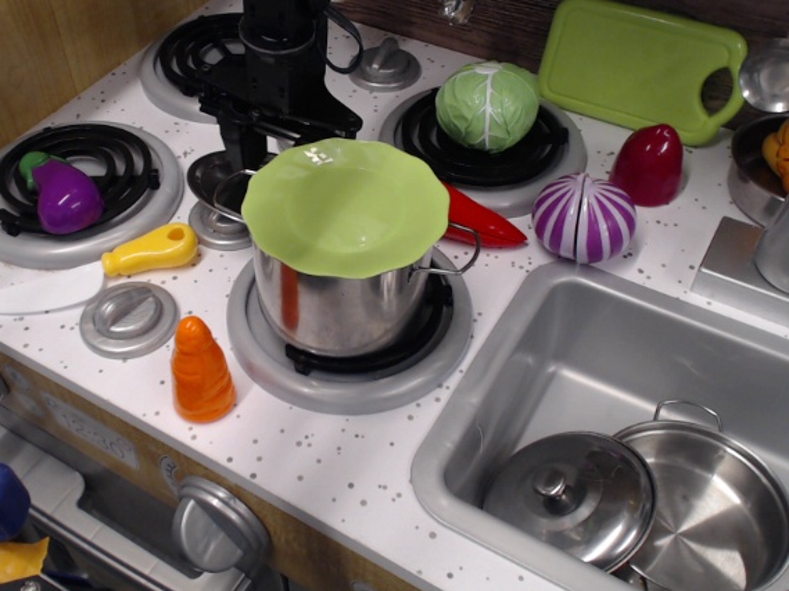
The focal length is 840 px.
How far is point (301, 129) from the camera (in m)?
0.486
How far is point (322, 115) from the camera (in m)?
0.467
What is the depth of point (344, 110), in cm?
47.1
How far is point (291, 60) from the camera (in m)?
0.440
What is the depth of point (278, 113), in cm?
46.9
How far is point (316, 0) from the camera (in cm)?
42.0
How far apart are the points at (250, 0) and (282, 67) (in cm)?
3.9
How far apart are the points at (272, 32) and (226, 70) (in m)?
0.067
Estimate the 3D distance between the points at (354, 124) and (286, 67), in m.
0.049
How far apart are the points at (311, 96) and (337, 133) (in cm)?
2.6
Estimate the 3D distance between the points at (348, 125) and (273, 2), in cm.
8.0
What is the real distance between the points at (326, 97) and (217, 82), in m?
0.064
